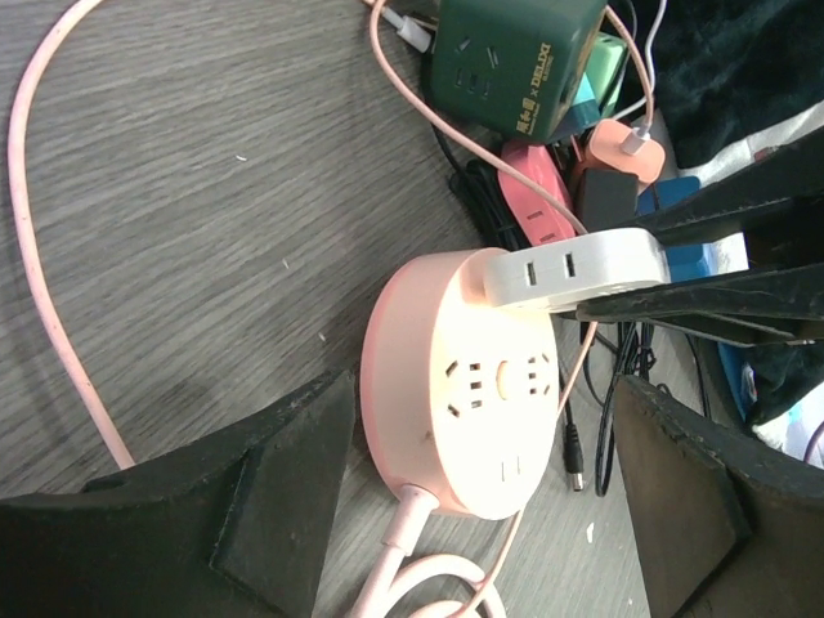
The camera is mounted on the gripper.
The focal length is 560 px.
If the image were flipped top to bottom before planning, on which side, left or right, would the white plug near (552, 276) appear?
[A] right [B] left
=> A
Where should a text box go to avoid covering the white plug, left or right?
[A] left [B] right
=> A
